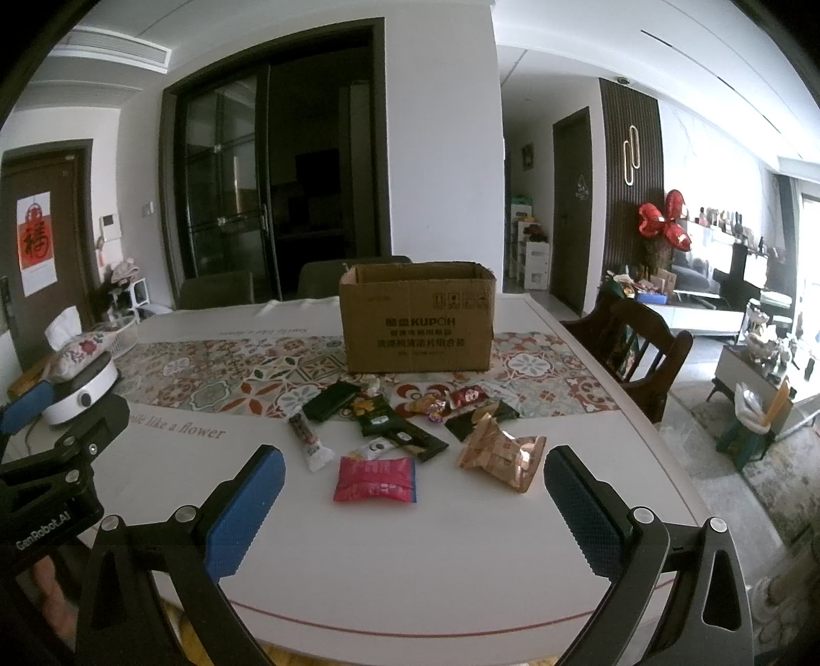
1. Estimate depth: the crinkled tan bag at (499, 454).
299 mm
2. Determine the physical width of the open cardboard box at (417, 317).
228 mm
3. I'm trying to tell which is farther from the camera, the pink packet at (374, 479) or the open cardboard box at (417, 317).
the open cardboard box
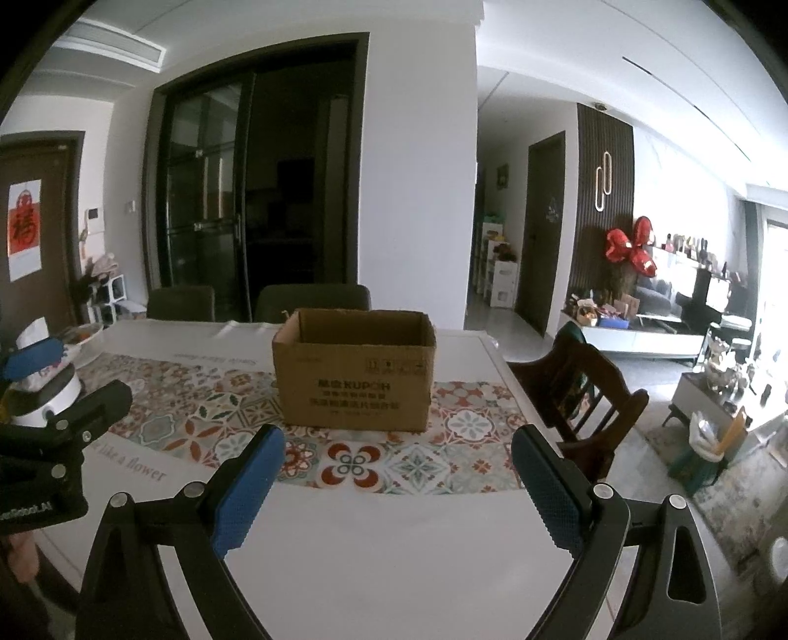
4. Estimate depth: the patterned runner at (354, 461).
401 mm
